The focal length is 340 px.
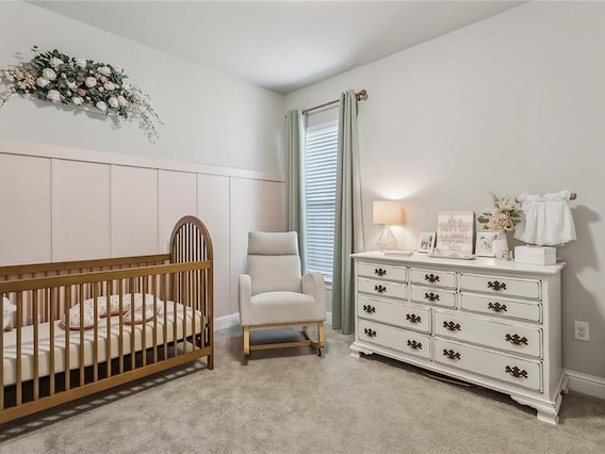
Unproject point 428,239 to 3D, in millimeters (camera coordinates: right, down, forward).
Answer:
(1078, 105, 2869)

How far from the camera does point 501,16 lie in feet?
8.20

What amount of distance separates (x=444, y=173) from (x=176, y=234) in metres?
2.37

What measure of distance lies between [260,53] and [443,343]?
288 centimetres

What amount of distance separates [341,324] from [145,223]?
2.11 m

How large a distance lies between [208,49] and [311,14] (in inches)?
42.2

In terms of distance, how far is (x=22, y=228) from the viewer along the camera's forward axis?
7.92 feet

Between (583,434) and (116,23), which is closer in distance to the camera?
(583,434)

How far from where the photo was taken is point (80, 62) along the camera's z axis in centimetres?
259

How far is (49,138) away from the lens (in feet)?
8.34

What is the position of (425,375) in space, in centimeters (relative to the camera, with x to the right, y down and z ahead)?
(88, 107, 241)

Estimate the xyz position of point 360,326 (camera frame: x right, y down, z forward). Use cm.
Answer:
(48, 82, 278)

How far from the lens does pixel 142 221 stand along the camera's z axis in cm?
300

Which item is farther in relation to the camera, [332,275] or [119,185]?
[332,275]

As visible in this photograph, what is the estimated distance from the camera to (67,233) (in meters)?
2.60

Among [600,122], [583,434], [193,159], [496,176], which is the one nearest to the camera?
[583,434]

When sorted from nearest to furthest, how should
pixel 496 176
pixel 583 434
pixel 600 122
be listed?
pixel 583 434
pixel 600 122
pixel 496 176

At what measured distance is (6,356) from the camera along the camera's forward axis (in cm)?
181

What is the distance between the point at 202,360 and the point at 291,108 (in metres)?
2.93

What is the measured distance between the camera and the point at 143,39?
2935 millimetres

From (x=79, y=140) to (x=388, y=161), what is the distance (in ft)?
8.56

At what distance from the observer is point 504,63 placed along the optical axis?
2494mm

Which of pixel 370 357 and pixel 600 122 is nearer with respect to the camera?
pixel 600 122
